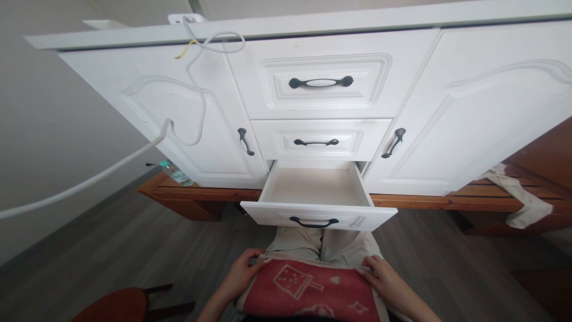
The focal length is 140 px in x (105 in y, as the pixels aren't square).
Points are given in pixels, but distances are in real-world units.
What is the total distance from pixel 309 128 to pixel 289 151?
261 millimetres

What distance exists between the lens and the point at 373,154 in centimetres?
45.0

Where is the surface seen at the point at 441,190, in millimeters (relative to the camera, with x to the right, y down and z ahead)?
(715, 181, 586)

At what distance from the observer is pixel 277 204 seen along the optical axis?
0.38 m

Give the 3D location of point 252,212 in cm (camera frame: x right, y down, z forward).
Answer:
(-9.8, 20.2, 43.2)

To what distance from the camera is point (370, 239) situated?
473mm

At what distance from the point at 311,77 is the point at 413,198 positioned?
2.674ft

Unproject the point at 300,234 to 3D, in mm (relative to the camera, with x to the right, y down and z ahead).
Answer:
(51, 331, 476)

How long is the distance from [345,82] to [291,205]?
40.4cm

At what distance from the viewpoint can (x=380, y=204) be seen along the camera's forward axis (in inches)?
25.50

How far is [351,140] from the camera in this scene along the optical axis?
423 mm

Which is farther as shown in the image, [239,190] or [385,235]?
[385,235]

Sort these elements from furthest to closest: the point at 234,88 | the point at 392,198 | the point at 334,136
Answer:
1. the point at 392,198
2. the point at 334,136
3. the point at 234,88

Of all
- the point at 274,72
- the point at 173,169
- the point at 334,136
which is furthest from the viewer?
the point at 173,169

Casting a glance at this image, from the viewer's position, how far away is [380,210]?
33.4 centimetres

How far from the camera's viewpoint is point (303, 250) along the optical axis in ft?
1.41

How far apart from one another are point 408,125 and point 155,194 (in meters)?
1.28

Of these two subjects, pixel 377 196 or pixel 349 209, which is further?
pixel 377 196

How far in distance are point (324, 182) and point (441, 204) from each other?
0.60 meters

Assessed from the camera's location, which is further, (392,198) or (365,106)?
(392,198)

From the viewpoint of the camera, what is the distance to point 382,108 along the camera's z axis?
12.86 inches

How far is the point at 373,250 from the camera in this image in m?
0.43

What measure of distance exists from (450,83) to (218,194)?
1007 millimetres
